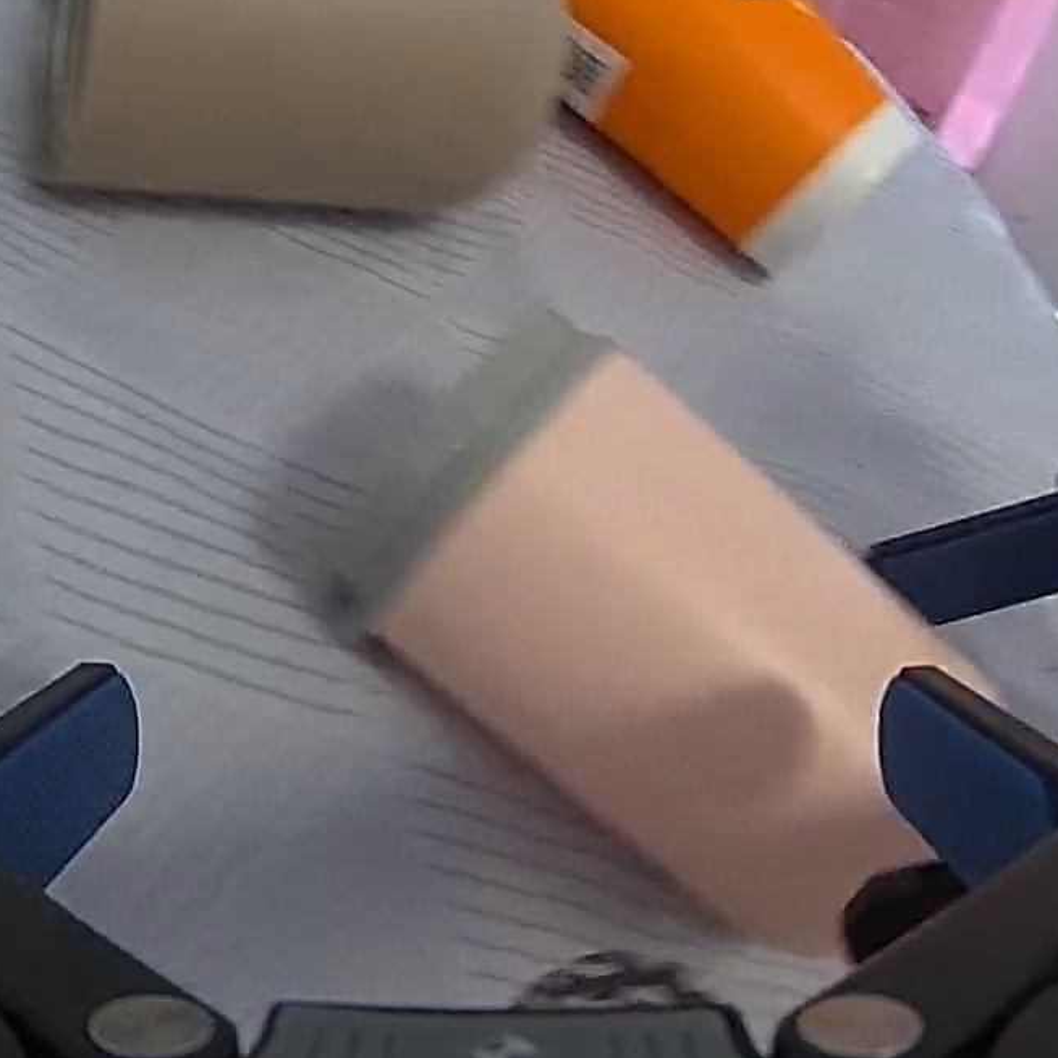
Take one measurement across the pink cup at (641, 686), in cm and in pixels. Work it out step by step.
Real span ≈ 5.8 cm
Edge pixels: (560, 789), (788, 502)
Apparent span = √((788 - 560)² + (789 - 502)²) = 367 px
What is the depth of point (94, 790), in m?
0.130
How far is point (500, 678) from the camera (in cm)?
17.9
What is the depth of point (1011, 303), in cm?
39.9
